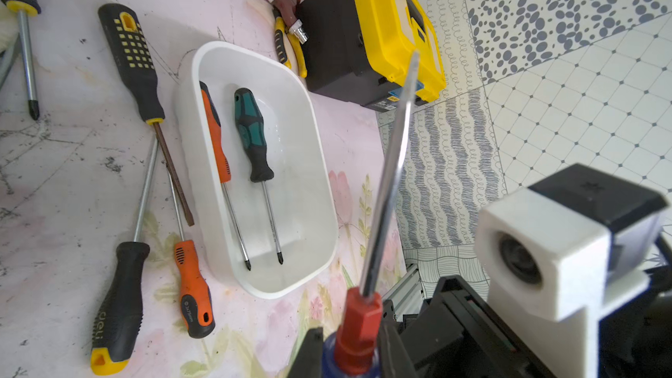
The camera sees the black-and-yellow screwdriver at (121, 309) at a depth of nineteen centimetres.
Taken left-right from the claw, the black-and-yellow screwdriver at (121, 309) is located seventeen centimetres to the left.
